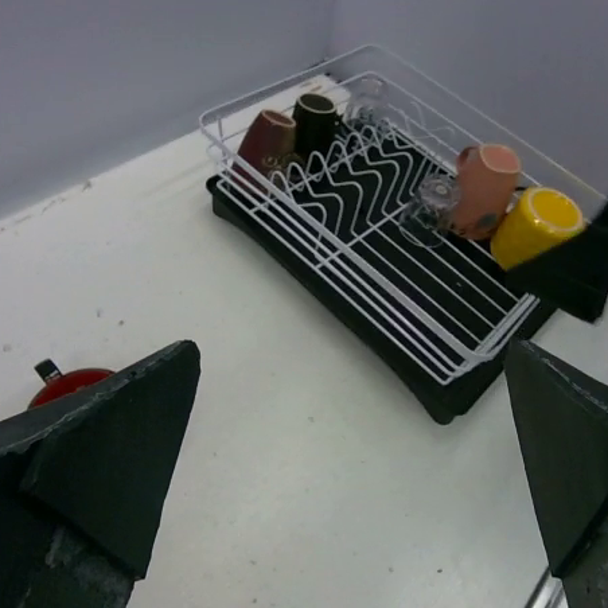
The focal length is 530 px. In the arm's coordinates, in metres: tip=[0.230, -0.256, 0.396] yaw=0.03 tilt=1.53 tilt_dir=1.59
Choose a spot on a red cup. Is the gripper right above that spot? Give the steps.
Red cup: pixel (58, 380)
Where the gripper would land: (272, 602)
Offset right in the image ≈ -0.200 m
Offset up in the image ≈ 0.143 m
Image right, in the arm's axes = (cos(yaw), sin(yaw)) = (cos(0.03), sin(0.03)) = (1.000, 0.030)
Image up, in the arm's axes = (-sin(yaw), cos(yaw)) = (-0.030, 1.000)
Move = offset right · image right + offset up · image up = -0.200 · (1.000, 0.030) + 0.143 · (-0.030, 1.000) = (-0.204, 0.137) m
Goal = tip + move = (0.230, -0.256) + (-0.204, 0.137) = (0.026, -0.119) m
Distance to move = √((-0.204)² + 0.137²) = 0.246 m
Lined up (within 0.02 m)? 0.246 ≥ 0.02, so no
